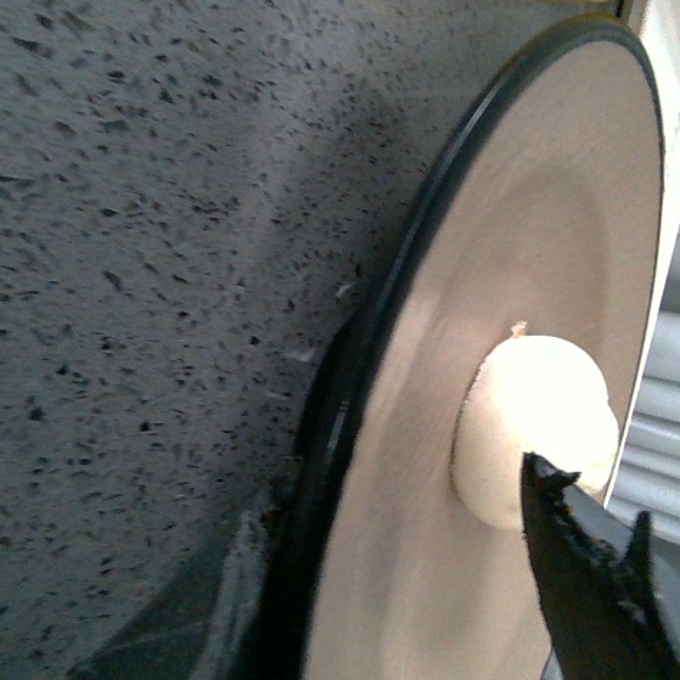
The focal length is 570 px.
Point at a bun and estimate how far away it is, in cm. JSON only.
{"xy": [534, 409], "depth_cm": 15.1}
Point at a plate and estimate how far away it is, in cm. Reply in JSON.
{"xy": [528, 208], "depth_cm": 15.4}
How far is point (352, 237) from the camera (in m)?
0.15
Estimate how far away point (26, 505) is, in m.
0.09
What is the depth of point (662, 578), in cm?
6.8
